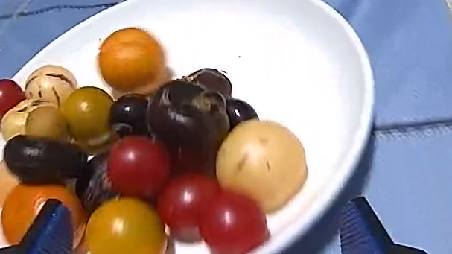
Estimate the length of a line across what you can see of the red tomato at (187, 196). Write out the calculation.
Physical span ≈ 3.1 cm
Opposite edges: (172, 234), (197, 173)
Span in the image = √((197 − 172)² + (234 − 173)²) = 66 px
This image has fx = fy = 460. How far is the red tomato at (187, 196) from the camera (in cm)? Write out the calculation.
Depth = focal length × physical span / span in the image = 460 × 3.1 / 66 = 21.6 cm
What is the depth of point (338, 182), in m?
0.19
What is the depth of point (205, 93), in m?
0.23
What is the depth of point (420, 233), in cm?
19.1
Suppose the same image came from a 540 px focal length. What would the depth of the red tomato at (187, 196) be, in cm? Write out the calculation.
Depth = focal length × physical span / span in the image = 540 × 3.1 / 66 = 25.4 cm
